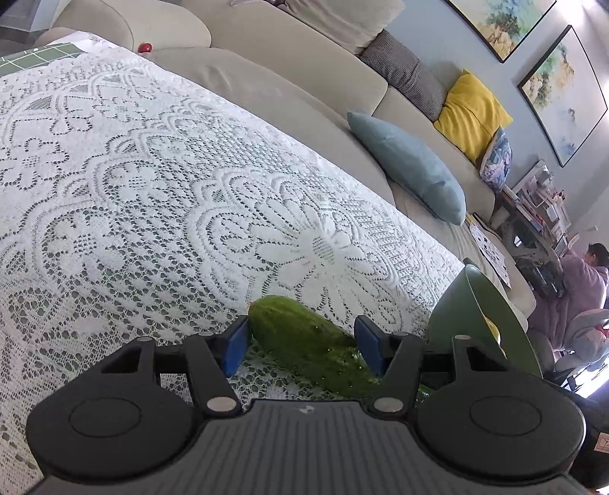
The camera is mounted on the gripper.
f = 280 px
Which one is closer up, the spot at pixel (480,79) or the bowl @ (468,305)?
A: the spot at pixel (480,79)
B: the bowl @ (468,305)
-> B
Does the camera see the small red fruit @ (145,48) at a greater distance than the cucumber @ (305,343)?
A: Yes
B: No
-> A
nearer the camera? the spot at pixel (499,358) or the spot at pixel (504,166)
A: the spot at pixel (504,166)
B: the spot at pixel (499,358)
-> B
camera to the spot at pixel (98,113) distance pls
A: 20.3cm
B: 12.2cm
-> A
